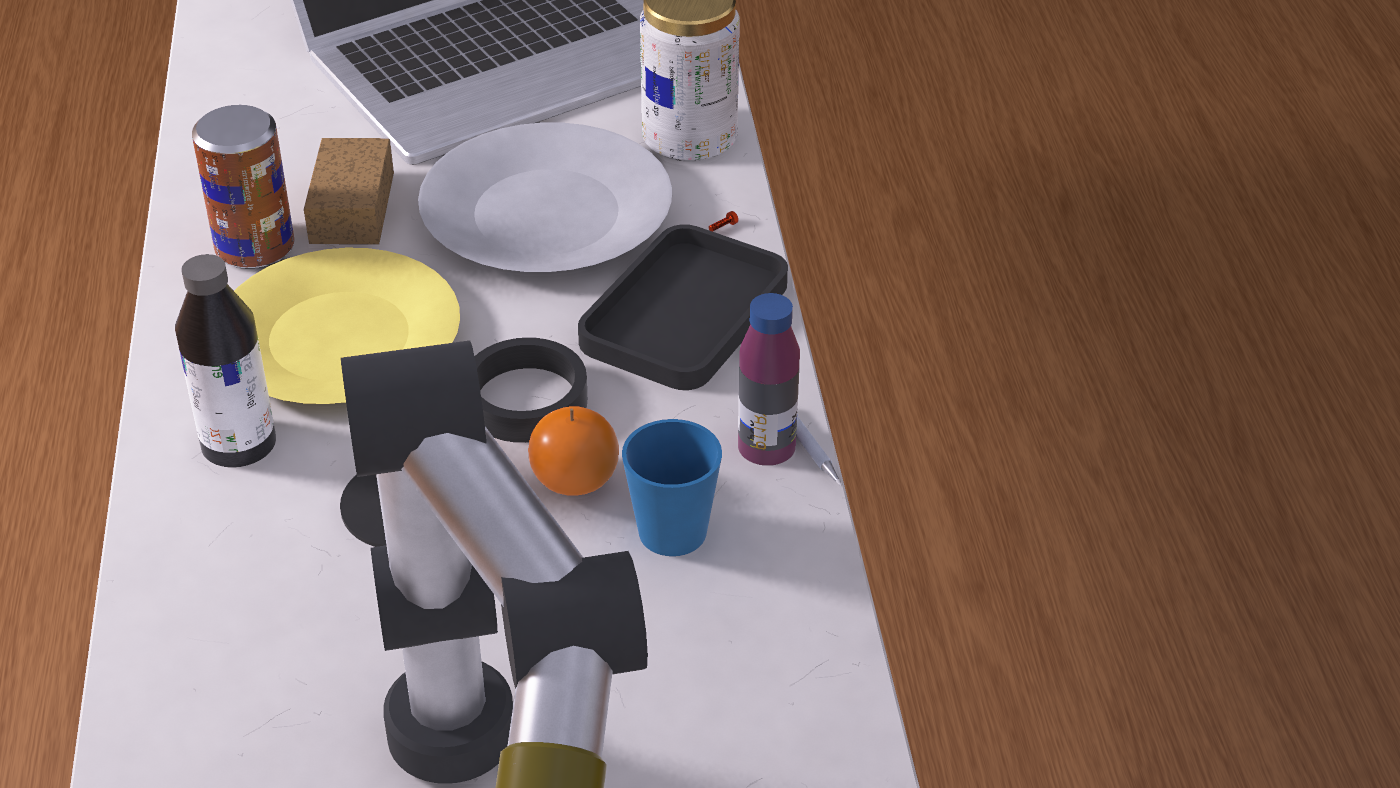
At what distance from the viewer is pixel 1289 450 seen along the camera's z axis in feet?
8.590

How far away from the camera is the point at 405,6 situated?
6.373ft

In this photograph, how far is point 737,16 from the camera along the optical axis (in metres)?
1.738

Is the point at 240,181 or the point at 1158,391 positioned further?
the point at 1158,391

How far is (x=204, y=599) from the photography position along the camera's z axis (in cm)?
140.1

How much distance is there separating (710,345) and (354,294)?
0.963ft

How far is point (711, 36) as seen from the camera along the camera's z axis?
1.710m

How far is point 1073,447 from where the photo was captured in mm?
2621

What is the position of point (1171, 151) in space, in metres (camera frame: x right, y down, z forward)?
(0.721, -0.371, 3.118)

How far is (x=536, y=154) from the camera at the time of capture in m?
1.782

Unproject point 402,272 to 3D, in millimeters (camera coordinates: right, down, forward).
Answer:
(-241, -98, 1651)

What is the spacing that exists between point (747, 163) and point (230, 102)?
1.572ft

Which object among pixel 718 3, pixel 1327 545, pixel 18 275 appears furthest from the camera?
pixel 18 275

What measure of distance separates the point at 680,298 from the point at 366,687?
45.3 centimetres

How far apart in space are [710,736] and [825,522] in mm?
211

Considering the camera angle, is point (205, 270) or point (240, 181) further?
point (240, 181)

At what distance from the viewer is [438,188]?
1731 millimetres
